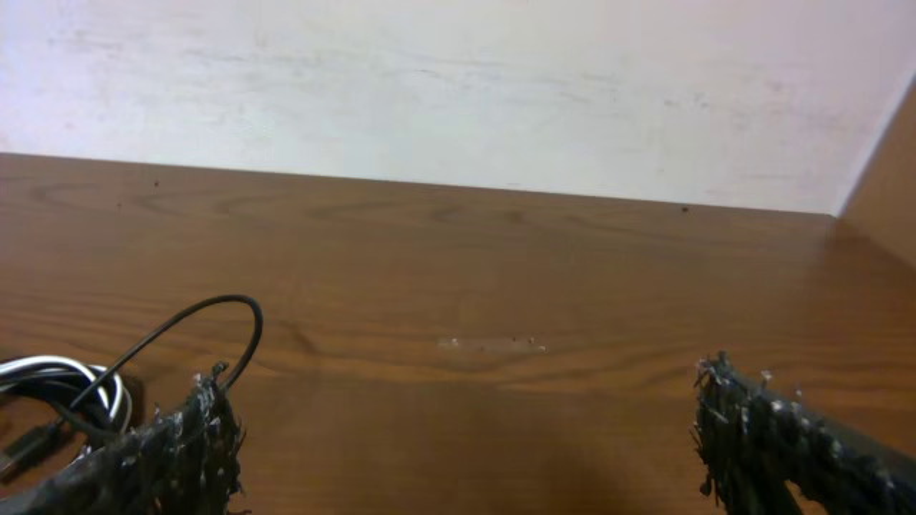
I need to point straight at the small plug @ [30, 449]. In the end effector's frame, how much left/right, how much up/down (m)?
left 0.227, down 0.126
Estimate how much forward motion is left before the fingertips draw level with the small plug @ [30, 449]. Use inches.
4.2
